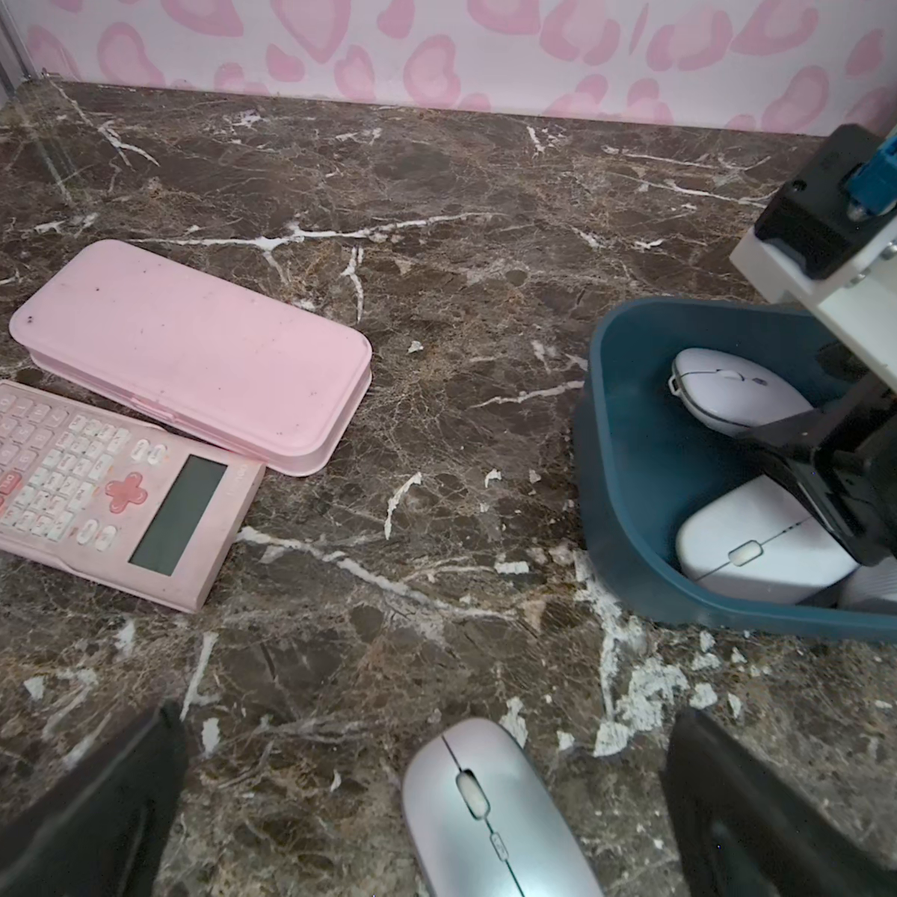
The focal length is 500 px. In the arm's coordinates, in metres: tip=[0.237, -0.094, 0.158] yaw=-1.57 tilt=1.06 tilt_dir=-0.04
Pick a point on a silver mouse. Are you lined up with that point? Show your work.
Silver mouse: at (486, 816)
Going straight down, the gripper lands at: (394, 771)
Error right in the image ≈ 0.036 m
Error up in the image ≈ -0.015 m
Image right, in the arm's axes = (cos(yaw), sin(yaw)) = (cos(-1.57), sin(-1.57)) = (0.001, -1.000)
Image up, in the arm's axes = (-sin(yaw), cos(yaw)) = (1.000, 0.001)
Move = error right × image right + error up × image up = 0.036 × (0.001, -1.000) + (-0.015) × (1.000, 0.001) = (-0.015, -0.036) m
Goal = tip + move = (0.237, -0.094) + (-0.015, -0.036) = (0.222, -0.130) m
Length of the move = √((-0.015)² + (-0.036)²) = 0.039 m
Lined up (within 0.02 m)? 0.039 ≥ 0.02, so no
